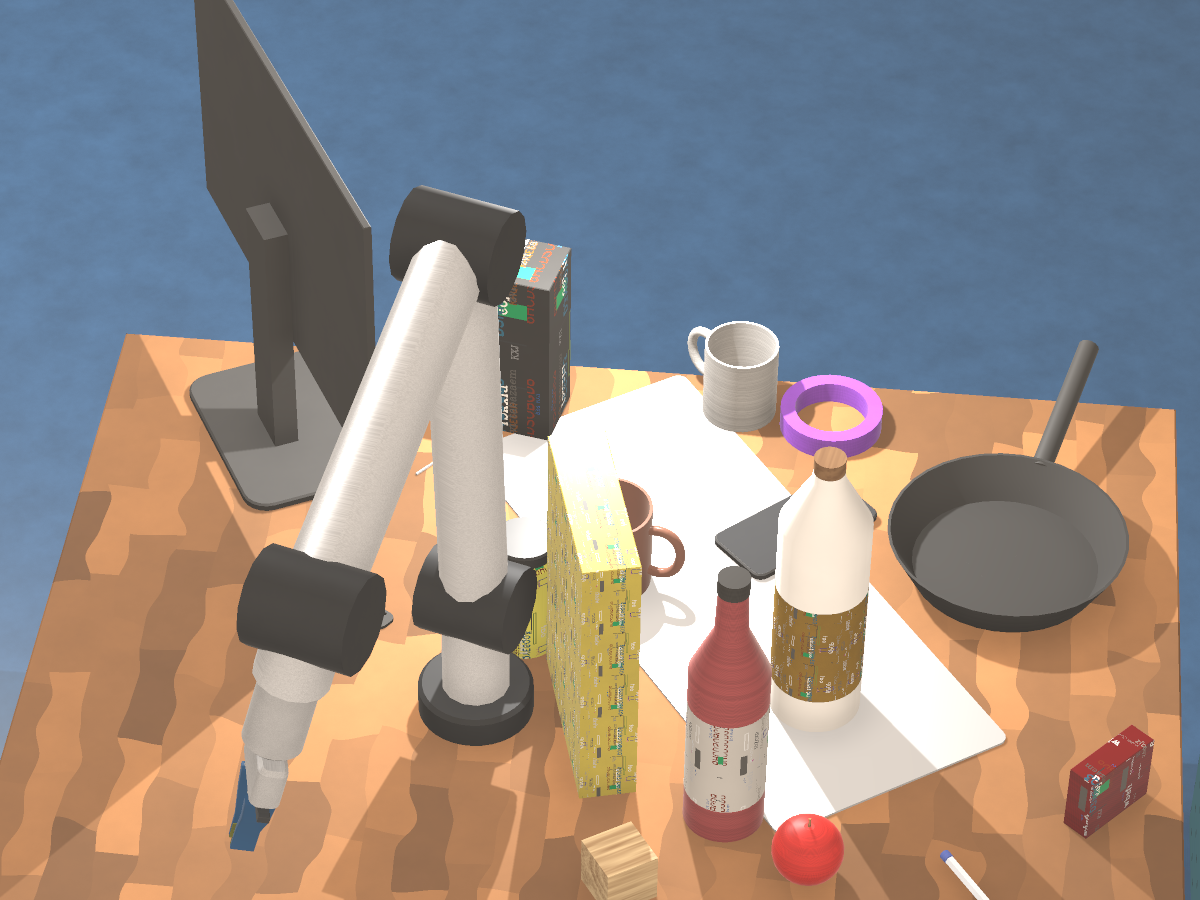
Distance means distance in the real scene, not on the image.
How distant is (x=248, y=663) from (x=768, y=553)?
1.746 feet

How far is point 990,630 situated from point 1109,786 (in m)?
0.28

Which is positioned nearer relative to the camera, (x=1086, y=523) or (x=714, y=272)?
(x=1086, y=523)

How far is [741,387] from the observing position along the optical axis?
4054 mm

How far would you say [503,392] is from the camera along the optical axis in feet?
13.30

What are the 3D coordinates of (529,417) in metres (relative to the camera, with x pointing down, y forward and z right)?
(-0.033, 4.066, -0.073)

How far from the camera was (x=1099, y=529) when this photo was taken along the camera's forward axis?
3962 mm

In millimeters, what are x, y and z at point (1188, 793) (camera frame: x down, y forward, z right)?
(399, 4580, 683)

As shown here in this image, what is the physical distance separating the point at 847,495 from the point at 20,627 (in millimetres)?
1490

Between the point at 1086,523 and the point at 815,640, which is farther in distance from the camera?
the point at 1086,523

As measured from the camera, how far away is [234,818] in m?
3.26

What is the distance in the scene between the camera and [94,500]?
400.6cm

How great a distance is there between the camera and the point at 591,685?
360.4cm

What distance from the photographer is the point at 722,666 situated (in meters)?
3.53

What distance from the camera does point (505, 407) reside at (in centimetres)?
406.7

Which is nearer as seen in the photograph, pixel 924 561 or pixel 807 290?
pixel 924 561

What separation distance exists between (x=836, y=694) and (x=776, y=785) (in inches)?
4.14

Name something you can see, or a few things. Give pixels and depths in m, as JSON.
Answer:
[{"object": "block", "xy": [619, 865], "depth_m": 3.568}]
